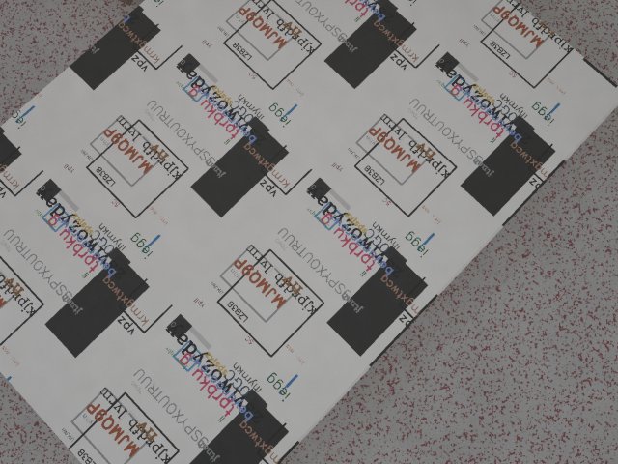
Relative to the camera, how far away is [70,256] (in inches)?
8.11

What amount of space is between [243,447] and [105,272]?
0.076 metres

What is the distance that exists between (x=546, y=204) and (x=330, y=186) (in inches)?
3.33

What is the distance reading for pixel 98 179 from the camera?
0.693ft

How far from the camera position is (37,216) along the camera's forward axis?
209 millimetres

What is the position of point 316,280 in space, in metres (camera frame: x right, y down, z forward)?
(0.003, 0.017, 0.204)

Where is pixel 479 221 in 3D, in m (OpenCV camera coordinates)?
(0.060, -0.004, 0.208)

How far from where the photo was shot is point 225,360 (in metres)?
0.199

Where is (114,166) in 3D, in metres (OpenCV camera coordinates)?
(-0.070, -0.023, 0.212)

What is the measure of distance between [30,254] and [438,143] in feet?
0.493

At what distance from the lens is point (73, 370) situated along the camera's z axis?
0.199 meters

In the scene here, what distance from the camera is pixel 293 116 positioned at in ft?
0.707

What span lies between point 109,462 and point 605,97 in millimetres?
217

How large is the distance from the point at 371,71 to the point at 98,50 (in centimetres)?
10.2

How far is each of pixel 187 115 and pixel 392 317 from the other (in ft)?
0.339

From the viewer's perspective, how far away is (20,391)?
197mm

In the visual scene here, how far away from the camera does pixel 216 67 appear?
0.219m

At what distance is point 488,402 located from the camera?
0.695 ft
